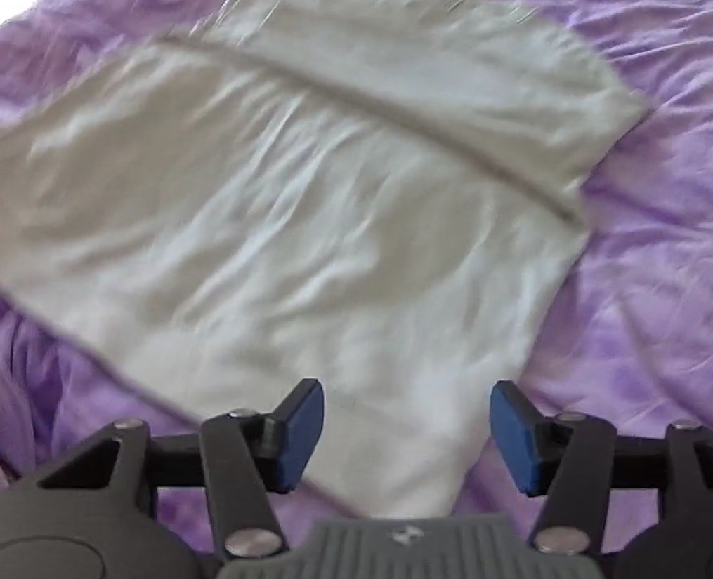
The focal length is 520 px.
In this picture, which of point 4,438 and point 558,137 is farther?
point 558,137

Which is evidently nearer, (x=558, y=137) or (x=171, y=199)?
(x=171, y=199)

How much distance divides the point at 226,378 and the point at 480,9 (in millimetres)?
555

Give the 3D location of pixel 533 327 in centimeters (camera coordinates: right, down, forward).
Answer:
(12.4, 2.7, 35.5)

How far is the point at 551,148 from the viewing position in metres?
0.467

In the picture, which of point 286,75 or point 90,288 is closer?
point 90,288

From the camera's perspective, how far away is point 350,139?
17.72 inches

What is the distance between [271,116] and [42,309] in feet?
0.893

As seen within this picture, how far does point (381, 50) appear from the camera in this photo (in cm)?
53.3

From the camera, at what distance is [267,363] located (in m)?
0.273

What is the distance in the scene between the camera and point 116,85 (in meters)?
0.455

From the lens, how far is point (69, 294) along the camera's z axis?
319 millimetres

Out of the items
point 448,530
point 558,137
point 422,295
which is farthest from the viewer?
point 558,137

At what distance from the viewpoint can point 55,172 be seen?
1.256 feet

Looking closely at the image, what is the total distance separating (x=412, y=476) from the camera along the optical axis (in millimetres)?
223

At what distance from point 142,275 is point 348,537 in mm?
316

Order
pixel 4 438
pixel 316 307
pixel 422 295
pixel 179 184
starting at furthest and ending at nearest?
pixel 179 184 → pixel 422 295 → pixel 316 307 → pixel 4 438

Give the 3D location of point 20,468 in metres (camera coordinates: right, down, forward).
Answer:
(-0.186, 0.098, 0.233)

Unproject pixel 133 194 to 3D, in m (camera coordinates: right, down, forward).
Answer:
(-0.184, -0.075, 0.401)

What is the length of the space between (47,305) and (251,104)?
0.275m

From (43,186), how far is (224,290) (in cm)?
19.9

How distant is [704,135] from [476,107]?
0.270 metres

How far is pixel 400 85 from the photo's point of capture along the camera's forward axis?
19.76 inches
